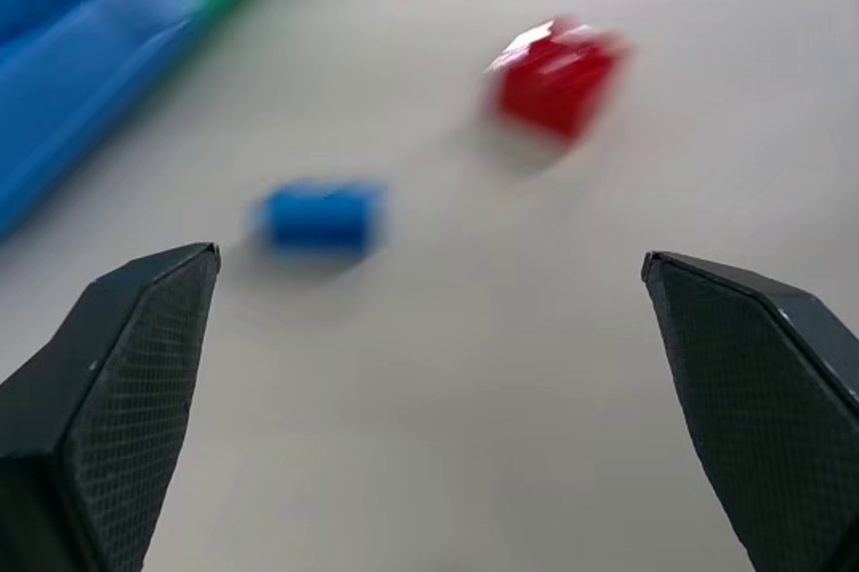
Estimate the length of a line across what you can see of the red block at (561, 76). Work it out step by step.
True size: about 3.6 cm
Opposite edges: (506, 48), (602, 97)
Size in pixels = sqrt((602 - 506)^2 + (97 - 48)^2) = 108 px
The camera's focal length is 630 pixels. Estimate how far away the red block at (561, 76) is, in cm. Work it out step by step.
Depth = focal length * true size / size in pixels = 630 * 3.6 / 108 = 21.0 cm
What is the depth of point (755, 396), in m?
0.072
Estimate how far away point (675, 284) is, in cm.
9.2
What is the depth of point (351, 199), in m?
0.175
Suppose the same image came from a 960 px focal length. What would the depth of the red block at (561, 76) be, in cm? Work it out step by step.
Depth = focal length * true size / size in pixels = 960 * 3.6 / 108 = 32.0 cm
